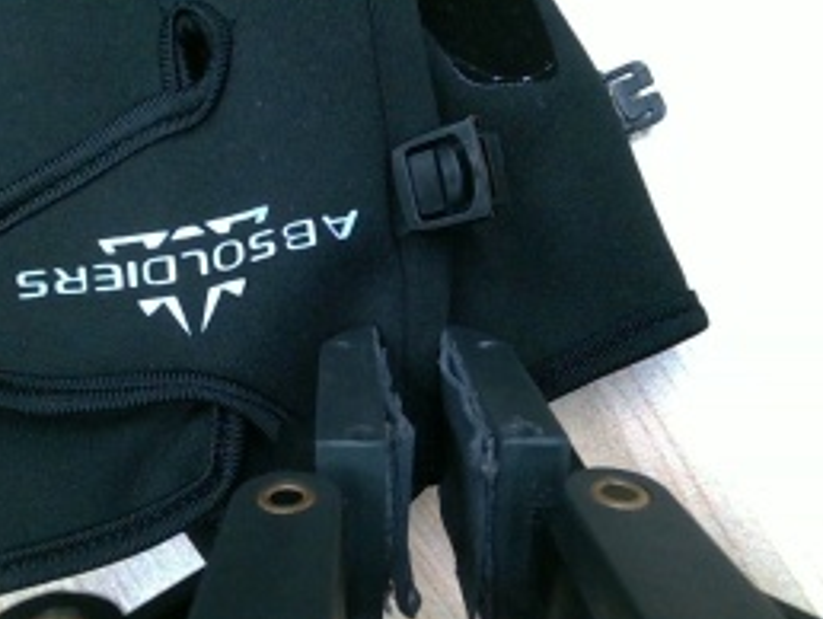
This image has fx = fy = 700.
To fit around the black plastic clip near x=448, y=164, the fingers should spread 1.4 cm.
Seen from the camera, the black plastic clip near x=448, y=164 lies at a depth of 9.0 cm.
